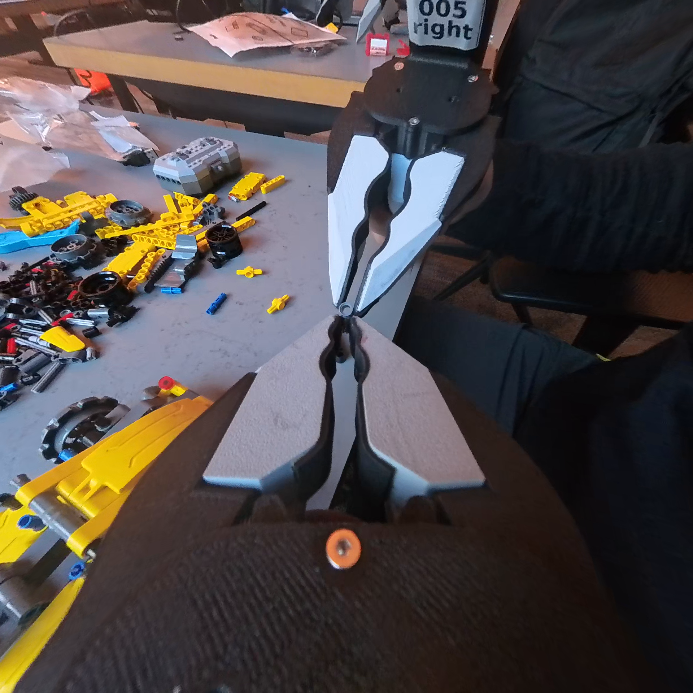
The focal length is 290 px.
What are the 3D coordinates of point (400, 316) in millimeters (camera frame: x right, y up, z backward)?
(46, 26, -248)

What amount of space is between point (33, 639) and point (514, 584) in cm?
16.0

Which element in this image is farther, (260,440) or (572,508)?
(572,508)

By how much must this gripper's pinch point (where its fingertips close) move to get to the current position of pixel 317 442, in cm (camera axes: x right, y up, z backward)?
(-0.7, -3.9, 8.0)

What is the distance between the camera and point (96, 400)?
0.533 feet

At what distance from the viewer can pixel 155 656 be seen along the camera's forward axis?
39mm

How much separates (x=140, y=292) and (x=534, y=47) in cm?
94.2

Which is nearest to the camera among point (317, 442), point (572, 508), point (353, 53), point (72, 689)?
point (72, 689)

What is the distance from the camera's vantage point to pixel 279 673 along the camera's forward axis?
38 millimetres

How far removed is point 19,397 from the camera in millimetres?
199

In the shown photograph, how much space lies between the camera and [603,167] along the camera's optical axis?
0.867 ft

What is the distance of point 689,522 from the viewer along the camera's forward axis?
0.124m

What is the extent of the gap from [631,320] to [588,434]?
0.678 feet

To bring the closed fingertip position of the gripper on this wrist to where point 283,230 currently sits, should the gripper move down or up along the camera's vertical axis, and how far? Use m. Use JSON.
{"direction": "up", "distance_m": 0.113}

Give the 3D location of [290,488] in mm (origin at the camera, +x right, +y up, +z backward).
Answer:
(-13, -33, -68)

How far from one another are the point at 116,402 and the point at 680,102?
3.282 ft

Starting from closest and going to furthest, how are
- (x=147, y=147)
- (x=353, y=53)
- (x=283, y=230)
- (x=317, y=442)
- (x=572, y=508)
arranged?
(x=317, y=442) → (x=572, y=508) → (x=283, y=230) → (x=147, y=147) → (x=353, y=53)

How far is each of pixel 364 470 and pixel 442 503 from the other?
0.022 metres

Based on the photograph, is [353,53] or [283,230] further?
[353,53]

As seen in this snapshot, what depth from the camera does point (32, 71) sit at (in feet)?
9.059

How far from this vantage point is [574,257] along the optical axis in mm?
307

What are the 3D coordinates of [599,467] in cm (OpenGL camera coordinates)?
(15.0, -7.2, -17.3)

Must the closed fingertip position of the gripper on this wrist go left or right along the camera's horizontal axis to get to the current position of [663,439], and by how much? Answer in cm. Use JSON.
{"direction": "right", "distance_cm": 16.5}

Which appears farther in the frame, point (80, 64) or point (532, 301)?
point (80, 64)

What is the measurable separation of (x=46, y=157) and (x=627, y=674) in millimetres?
589

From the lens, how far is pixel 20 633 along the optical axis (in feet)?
0.333

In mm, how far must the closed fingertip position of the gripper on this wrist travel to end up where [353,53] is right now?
563
